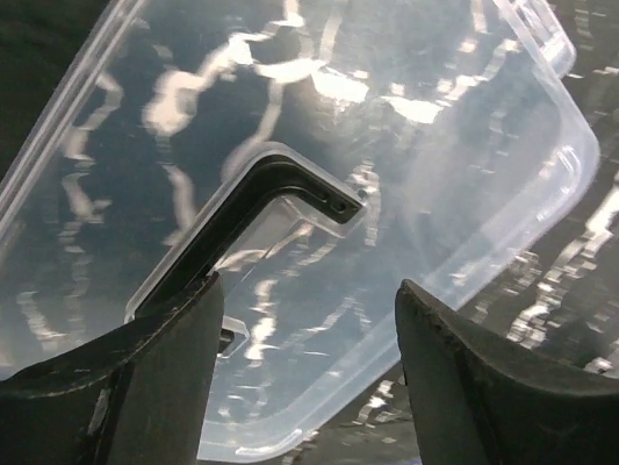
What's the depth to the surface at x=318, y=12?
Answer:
125 millimeters
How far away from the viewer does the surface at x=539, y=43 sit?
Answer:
153 millimeters
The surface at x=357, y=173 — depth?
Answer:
165 millimeters
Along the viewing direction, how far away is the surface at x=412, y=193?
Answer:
179 millimeters
